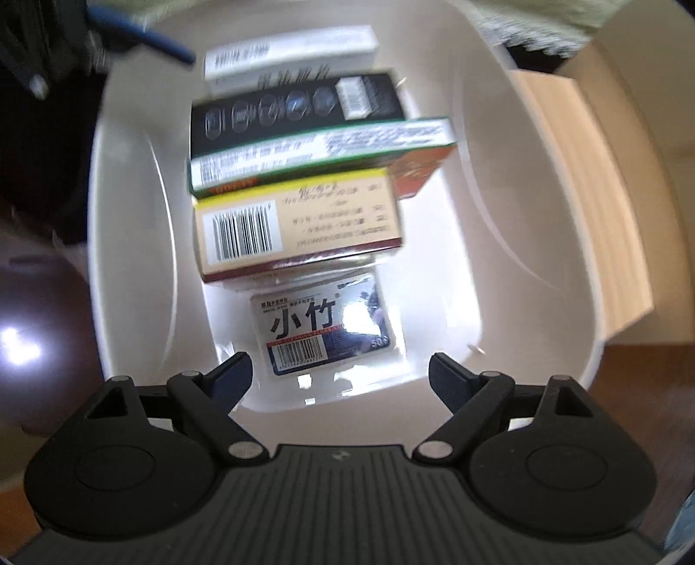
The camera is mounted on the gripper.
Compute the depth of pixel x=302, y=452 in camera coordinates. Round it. ~5 centimeters
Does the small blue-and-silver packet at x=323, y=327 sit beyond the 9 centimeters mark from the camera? Yes
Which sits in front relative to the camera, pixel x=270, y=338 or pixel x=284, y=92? Pixel x=284, y=92
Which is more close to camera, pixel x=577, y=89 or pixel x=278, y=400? Pixel x=278, y=400
